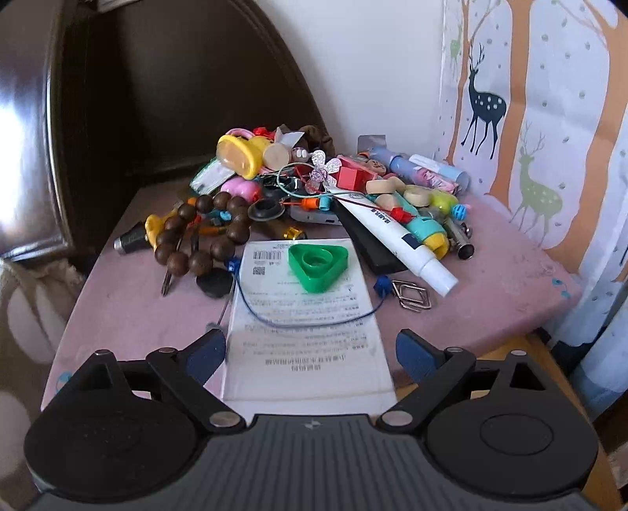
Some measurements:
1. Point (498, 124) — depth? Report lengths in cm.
27.1 cm
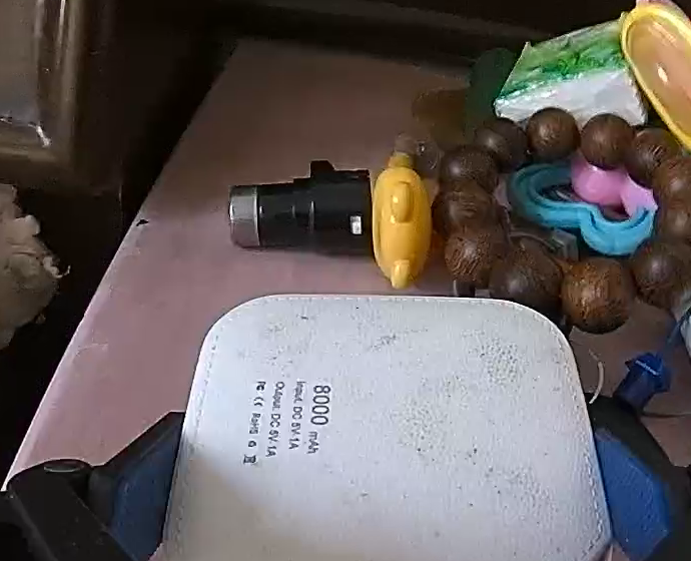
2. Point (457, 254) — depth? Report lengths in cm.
20.3 cm
